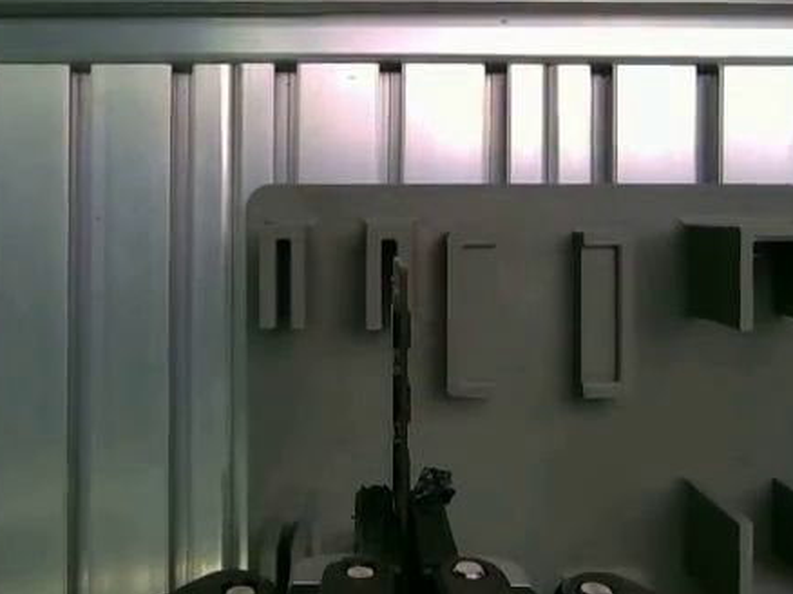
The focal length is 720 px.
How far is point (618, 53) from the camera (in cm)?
26.5
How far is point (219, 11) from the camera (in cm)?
27.0
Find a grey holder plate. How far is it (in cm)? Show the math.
Location: (614, 339)
Edge pixels: (554, 187), (554, 580)
Size in the image = 580 − 187 = 393 px
Real size ≈ 14.4 cm
Depth = focal length × real size ÷ size in the image = 720 × 14.4 ÷ 393 = 26.4 cm
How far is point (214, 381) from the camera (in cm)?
27.0
